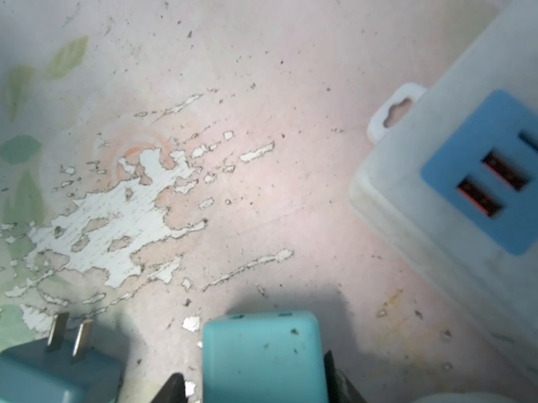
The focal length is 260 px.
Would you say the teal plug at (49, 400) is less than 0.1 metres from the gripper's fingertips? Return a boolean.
True

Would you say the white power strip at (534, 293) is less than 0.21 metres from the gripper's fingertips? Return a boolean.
True

